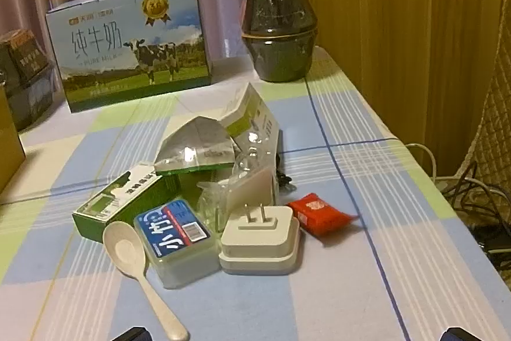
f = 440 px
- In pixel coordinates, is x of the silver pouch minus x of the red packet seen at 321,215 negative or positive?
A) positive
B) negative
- B
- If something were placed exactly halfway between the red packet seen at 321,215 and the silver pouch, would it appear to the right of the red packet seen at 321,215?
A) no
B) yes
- A
